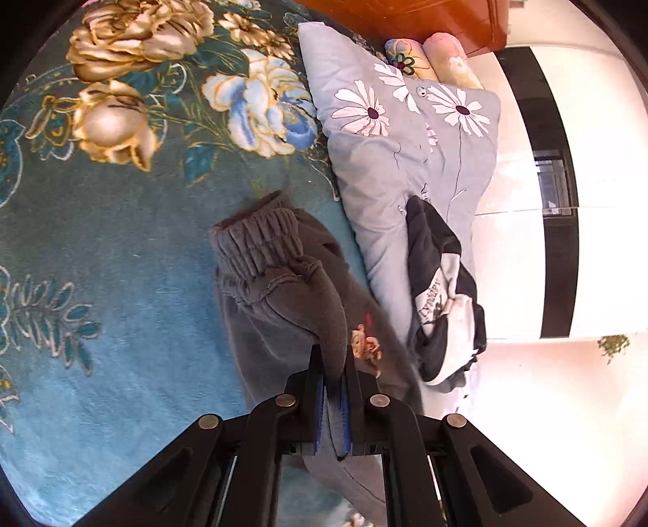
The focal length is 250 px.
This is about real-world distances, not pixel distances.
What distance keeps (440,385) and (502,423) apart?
2442 millimetres

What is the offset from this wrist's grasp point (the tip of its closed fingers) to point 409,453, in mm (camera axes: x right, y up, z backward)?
(22, -10, 78)

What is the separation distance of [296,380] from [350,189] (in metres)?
0.324

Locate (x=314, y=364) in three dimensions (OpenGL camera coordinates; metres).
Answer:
(-0.006, -0.035, -0.105)

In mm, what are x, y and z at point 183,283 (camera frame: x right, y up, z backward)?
(-131, 1, -198)

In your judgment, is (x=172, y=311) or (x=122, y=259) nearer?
(x=122, y=259)

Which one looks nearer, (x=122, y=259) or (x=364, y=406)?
(x=364, y=406)

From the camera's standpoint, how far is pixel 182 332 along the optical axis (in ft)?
0.636

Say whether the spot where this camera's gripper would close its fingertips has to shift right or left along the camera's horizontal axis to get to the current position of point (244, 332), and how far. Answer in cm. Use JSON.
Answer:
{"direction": "left", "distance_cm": 5.9}

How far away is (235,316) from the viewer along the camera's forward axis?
16.3 cm

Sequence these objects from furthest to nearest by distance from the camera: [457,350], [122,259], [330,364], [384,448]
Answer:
[457,350]
[122,259]
[330,364]
[384,448]

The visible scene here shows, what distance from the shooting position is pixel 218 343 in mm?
221

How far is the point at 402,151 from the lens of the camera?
41.7cm

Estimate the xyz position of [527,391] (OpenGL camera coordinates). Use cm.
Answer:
(237.7, -127.7, -204.8)

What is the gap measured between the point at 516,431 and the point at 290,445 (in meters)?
2.991

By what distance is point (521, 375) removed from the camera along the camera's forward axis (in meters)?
2.295

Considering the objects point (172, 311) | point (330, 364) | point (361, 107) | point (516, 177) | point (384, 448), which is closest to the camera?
point (384, 448)

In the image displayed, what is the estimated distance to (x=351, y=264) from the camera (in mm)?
397

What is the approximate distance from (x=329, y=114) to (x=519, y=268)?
5.579ft

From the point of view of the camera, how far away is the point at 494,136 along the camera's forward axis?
0.625 meters

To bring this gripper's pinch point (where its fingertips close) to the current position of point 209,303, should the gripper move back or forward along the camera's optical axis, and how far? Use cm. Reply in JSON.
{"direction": "forward", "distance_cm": 8.8}

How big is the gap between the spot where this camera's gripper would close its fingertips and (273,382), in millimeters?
67

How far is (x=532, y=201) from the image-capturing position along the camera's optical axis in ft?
3.612

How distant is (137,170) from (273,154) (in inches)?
6.83

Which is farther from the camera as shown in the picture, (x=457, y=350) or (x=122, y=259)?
(x=457, y=350)

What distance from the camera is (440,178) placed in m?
0.625

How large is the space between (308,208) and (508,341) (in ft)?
12.718
